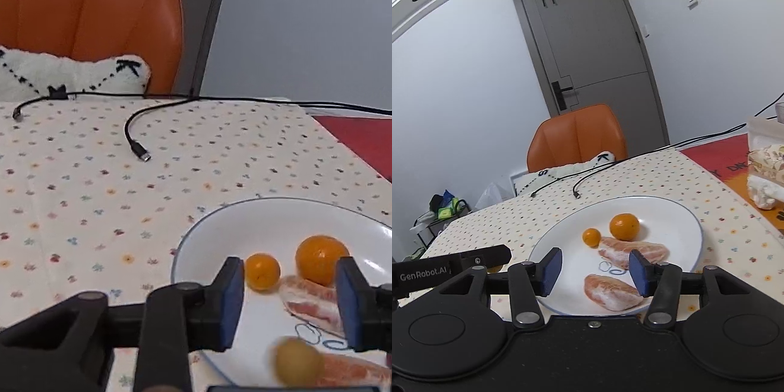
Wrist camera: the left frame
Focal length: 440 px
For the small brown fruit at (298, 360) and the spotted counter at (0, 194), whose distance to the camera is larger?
The spotted counter

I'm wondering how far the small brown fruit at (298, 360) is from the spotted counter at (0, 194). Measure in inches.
About 10.2 inches

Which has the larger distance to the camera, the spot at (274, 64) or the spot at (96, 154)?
The spot at (274, 64)

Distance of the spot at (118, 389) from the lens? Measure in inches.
About 8.8 inches

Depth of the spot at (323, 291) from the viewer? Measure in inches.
About 11.1 inches

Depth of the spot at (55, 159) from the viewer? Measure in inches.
About 16.0 inches

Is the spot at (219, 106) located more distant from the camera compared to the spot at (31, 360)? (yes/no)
Yes

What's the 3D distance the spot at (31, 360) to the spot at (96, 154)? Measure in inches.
About 14.4 inches

